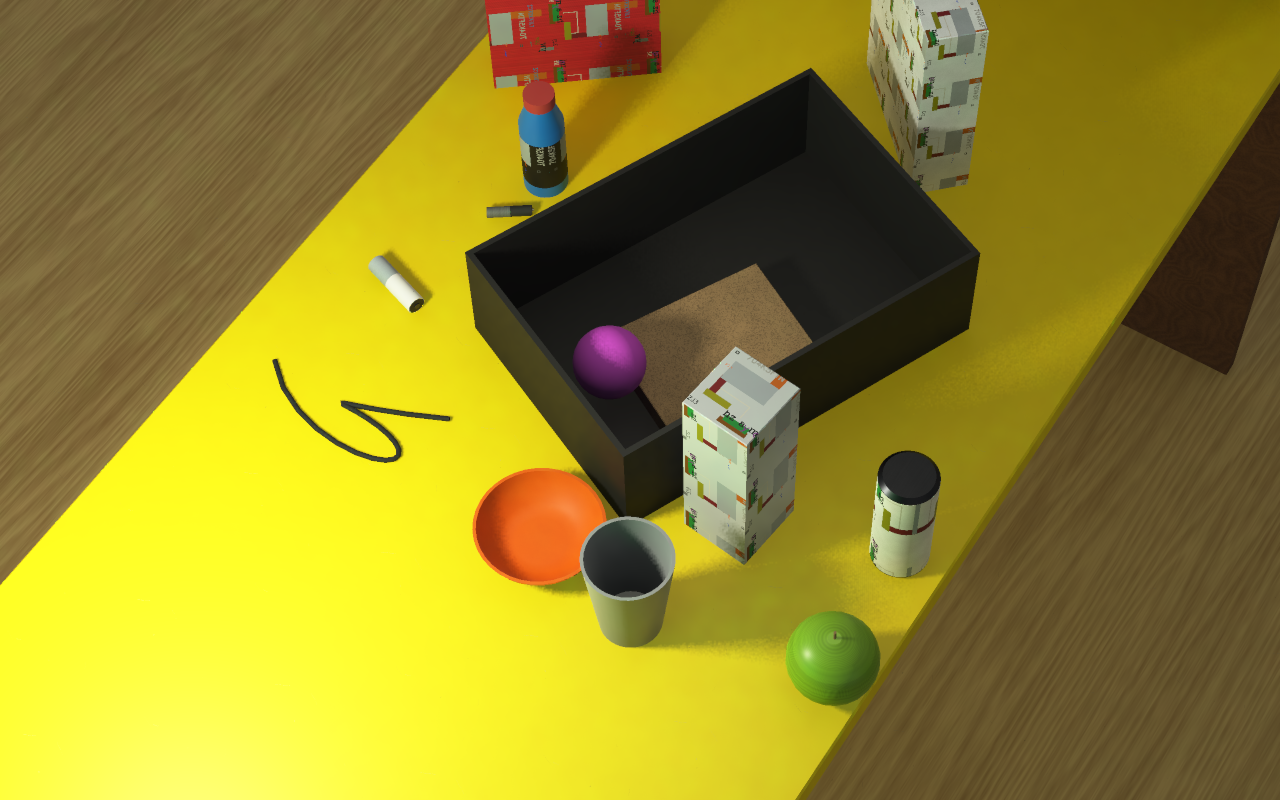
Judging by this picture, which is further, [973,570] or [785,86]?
[973,570]

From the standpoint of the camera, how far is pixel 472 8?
3536 mm

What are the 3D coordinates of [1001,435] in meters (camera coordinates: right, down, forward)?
(0.327, 0.032, 2.297)

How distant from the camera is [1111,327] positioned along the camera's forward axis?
2361 mm

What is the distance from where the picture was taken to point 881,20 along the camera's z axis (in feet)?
7.972

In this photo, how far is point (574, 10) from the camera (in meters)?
2.444

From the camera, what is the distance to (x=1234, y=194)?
2.914 metres

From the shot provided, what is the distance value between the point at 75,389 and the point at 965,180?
50.99 inches

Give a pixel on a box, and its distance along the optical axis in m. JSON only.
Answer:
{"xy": [740, 454], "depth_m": 2.081}

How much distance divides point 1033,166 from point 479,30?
1.247 meters

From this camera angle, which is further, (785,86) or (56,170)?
(56,170)

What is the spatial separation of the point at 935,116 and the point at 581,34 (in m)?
0.366

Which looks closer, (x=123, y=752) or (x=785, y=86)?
(x=123, y=752)

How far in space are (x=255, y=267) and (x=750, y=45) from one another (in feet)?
3.237

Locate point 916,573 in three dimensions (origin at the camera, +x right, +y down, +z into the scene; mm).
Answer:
(242, 152, 2217)

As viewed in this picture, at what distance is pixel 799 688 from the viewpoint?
6.973ft

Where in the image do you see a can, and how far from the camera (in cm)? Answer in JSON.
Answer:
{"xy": [904, 513], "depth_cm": 212.2}

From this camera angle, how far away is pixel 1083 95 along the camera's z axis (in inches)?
98.73

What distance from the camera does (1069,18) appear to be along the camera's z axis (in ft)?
8.406
